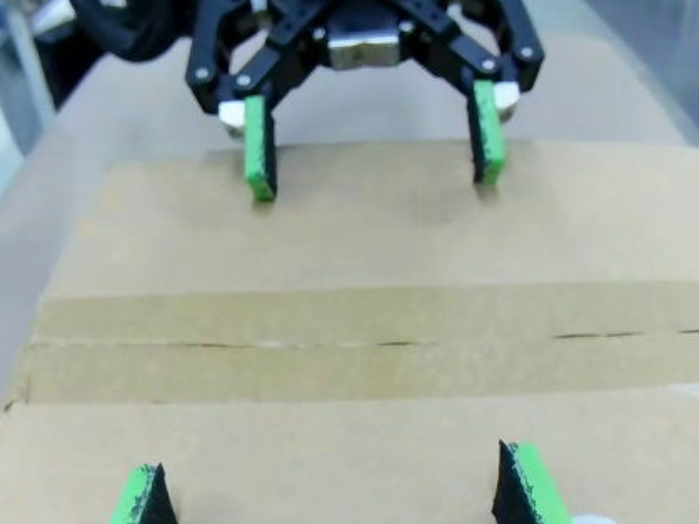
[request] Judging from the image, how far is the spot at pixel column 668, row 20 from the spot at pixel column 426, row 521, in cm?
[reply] approximately 365 cm
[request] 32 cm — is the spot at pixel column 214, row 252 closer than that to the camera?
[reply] yep
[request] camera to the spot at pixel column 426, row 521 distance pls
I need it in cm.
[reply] approximately 14 cm
